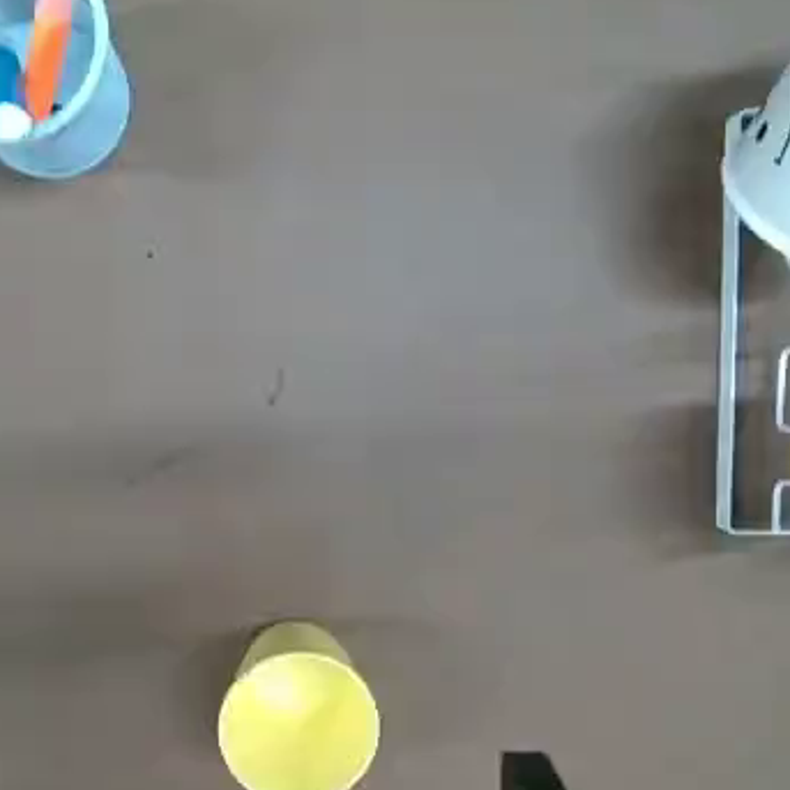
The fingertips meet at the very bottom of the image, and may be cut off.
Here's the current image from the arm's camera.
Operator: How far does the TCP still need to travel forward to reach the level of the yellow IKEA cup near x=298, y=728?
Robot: Around 28.7cm
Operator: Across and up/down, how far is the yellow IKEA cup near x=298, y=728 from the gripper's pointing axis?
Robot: Right by 0.9cm, down by 12.4cm
